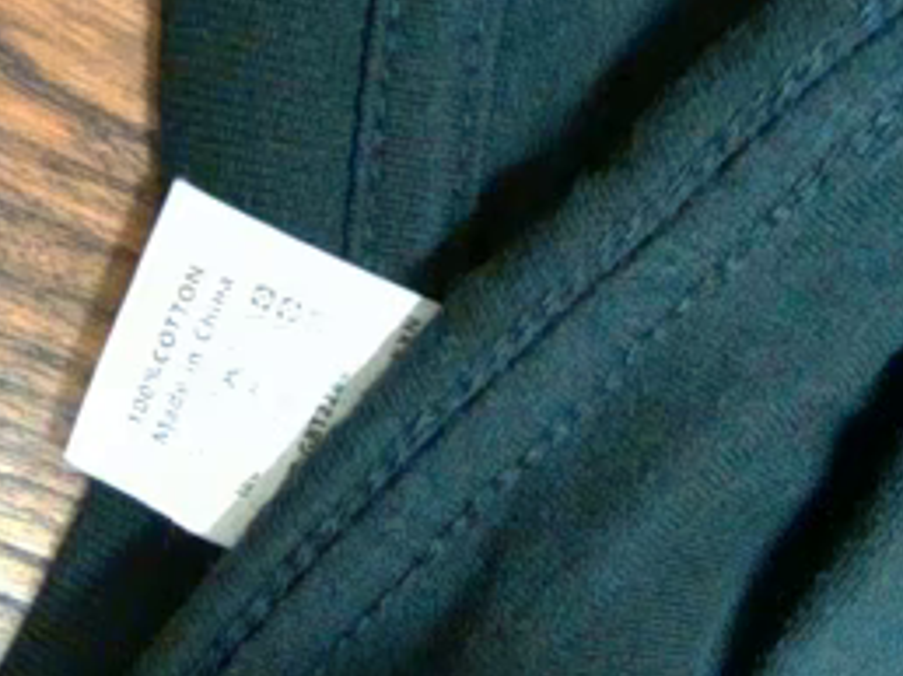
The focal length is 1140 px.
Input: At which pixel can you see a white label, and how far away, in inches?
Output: (239, 355), 3.9 inches
